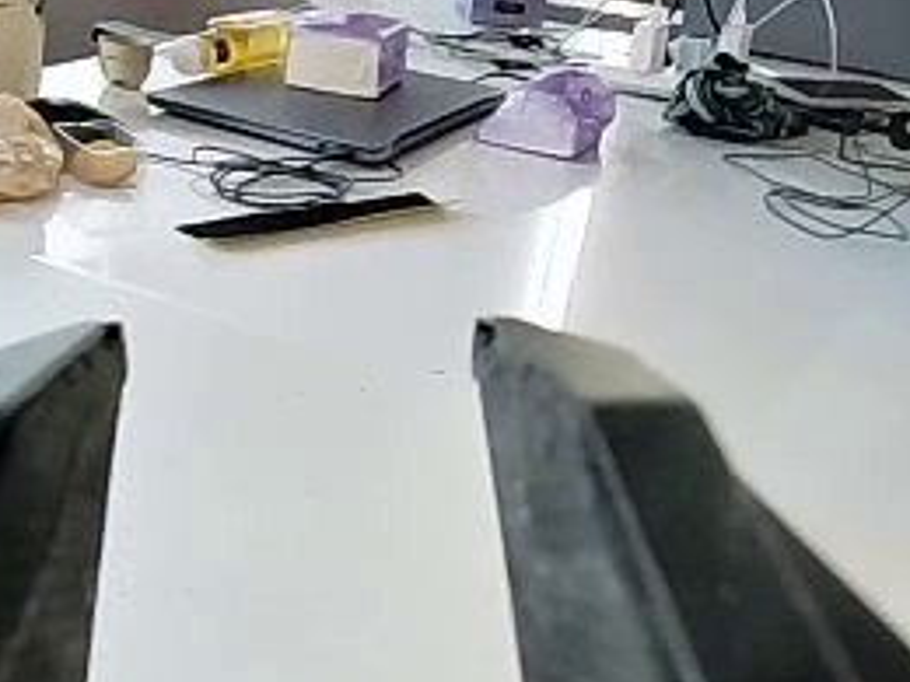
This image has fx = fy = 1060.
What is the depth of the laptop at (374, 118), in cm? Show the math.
Physical span ≈ 25.2 cm
Opposite edges: (194, 118), (474, 118)
Apparent span = 474 - 194 = 280 px
Depth = focal length × physical span / apparent span = 1060 × 25.2 / 280 = 95.4 cm
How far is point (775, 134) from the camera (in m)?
1.034
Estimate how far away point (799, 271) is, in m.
0.715
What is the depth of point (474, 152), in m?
0.908
